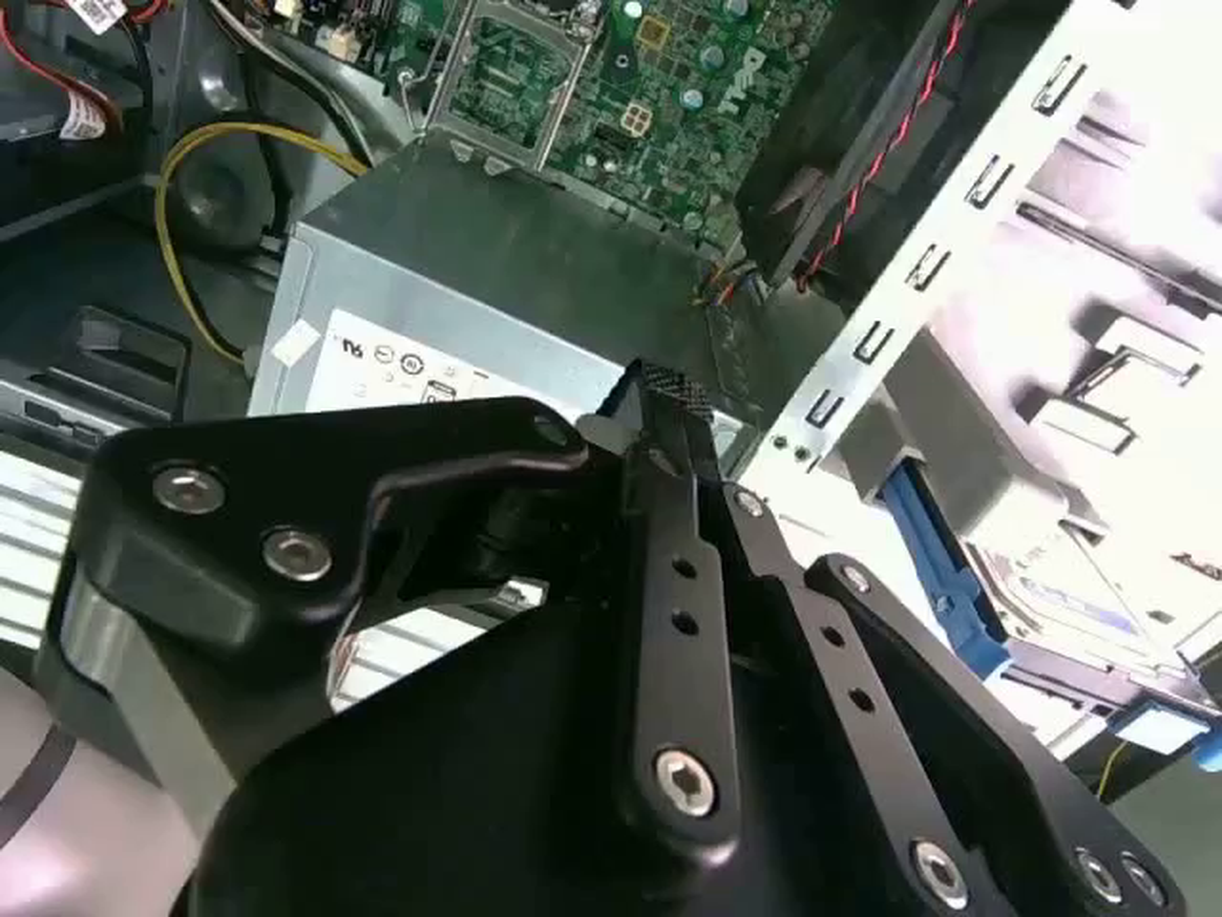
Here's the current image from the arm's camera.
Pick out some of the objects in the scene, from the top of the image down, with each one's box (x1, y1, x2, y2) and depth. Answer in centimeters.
- green motherboard: [351, 0, 832, 250], 30.5 cm
- yellow cable: [155, 122, 367, 365], 29.1 cm
- blue drive bracket: [880, 460, 1012, 680], 29.7 cm
- hard drive: [882, 462, 1222, 751], 28.9 cm

